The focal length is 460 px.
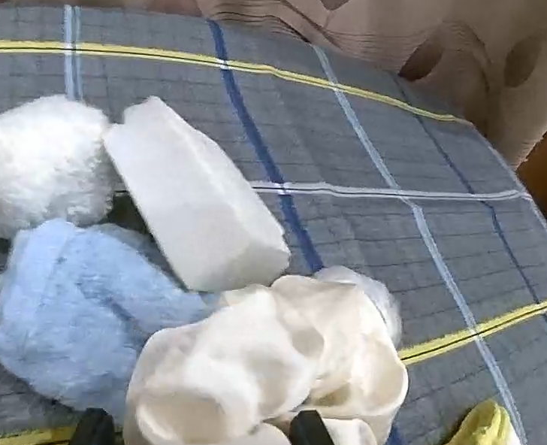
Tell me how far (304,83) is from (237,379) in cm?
28.3

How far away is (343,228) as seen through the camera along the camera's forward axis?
0.262 meters

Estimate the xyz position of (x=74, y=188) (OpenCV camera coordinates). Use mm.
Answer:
(-69, -14, 151)

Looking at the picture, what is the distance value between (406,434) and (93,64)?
262 mm

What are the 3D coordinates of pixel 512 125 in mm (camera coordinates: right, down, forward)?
(277, -119, 476)

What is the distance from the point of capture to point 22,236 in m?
0.139

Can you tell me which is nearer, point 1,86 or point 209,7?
point 1,86

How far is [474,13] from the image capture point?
0.431 m

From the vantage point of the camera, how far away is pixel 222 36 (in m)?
0.320

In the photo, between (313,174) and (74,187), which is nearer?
(74,187)

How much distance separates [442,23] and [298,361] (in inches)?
17.29

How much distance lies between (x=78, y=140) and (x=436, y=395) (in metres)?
0.205

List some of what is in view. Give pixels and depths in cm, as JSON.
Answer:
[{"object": "blue plush", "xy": [74, 325], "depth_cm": 12.8}, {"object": "white foam block", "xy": [194, 197], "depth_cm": 14.9}, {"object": "cream cloth", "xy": [261, 378], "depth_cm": 10.9}, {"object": "white fluffy plush", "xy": [28, 174], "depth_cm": 13.4}]

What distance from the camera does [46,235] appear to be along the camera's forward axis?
0.461 ft

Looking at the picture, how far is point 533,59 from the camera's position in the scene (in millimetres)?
419

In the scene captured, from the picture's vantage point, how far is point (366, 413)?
119 millimetres

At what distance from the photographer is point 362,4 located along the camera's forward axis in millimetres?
383

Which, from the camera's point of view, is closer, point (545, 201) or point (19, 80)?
point (19, 80)
